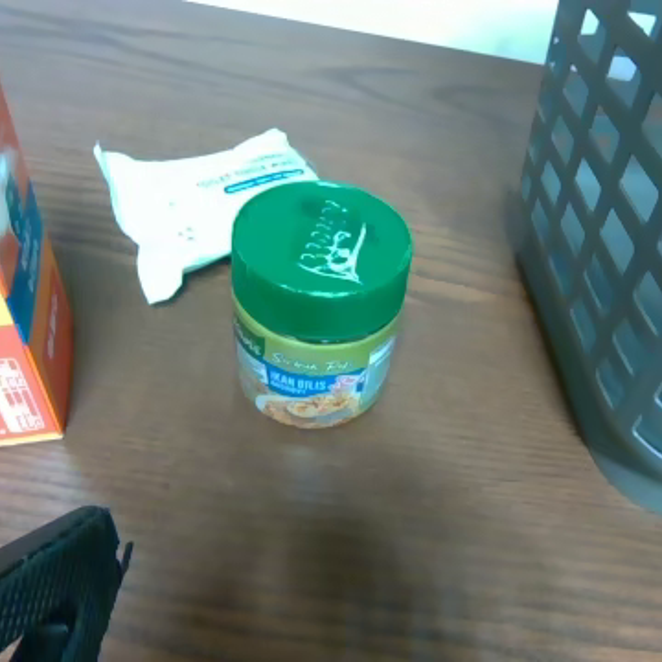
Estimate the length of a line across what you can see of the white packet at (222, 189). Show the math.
True size ~ 10.4 cm
Endpoints: (120, 227), (305, 160)
Size in the image = sqrt((305 - 120)**2 + (227 - 160)**2) = 197 px
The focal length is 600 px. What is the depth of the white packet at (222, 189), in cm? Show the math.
Depth = focal length * true size / size in the image = 600 * 10.4 / 197 = 31.7 cm
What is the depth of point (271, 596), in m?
0.208
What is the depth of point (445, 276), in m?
0.339
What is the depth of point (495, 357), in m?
0.303
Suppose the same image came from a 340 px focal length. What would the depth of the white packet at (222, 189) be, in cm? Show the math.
Depth = focal length * true size / size in the image = 340 * 10.4 / 197 = 17.9 cm
